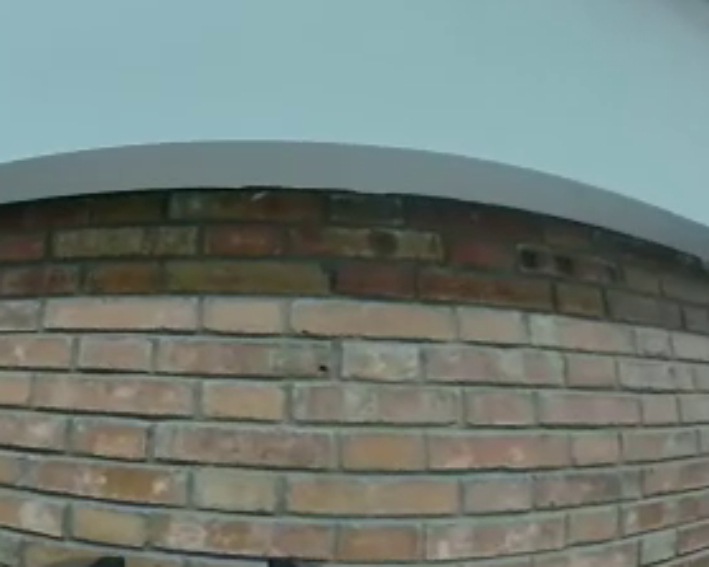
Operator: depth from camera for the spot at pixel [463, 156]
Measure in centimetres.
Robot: 50.2 centimetres
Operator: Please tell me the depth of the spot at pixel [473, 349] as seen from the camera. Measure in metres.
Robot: 0.565 metres
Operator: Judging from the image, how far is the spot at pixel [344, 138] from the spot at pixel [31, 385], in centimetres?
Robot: 51.8 centimetres
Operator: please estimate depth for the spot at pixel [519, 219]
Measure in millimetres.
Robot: 673 millimetres
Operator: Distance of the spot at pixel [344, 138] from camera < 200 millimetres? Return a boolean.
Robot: false
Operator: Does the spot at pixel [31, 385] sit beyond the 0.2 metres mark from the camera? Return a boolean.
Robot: true
